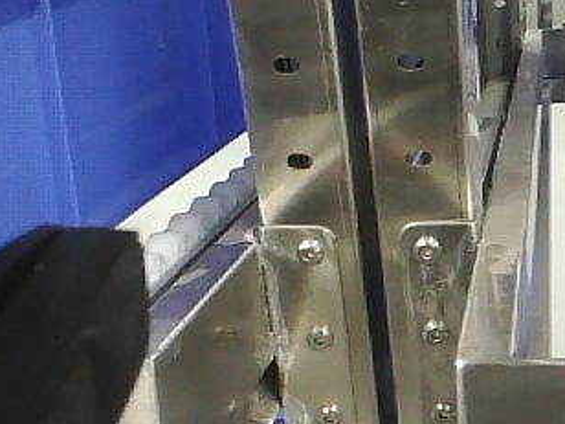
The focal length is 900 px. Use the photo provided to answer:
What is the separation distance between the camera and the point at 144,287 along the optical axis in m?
0.119

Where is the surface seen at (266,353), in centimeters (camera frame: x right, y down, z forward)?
(-0.7, 7.1, 47.9)

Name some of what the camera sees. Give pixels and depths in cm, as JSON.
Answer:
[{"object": "perforated uprights", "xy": [406, 8], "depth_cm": 38.4}]

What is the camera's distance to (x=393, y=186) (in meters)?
0.427

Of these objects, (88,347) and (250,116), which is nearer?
(88,347)

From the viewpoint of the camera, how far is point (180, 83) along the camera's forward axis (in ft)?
2.060

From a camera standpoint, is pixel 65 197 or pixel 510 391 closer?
pixel 510 391

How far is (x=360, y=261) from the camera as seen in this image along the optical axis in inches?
17.62

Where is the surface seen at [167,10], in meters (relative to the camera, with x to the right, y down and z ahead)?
(-0.076, -0.134, 0.602)

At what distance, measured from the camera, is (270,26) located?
39.9cm

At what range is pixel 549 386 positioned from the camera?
12.23 inches

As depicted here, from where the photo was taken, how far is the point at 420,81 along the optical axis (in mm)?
399

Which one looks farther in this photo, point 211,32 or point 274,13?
point 211,32

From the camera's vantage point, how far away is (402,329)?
46.4 cm

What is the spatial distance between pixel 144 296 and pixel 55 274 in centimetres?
1.5

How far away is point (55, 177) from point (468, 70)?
221 millimetres

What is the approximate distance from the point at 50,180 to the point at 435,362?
216mm

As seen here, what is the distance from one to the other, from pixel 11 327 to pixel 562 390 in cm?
25.0
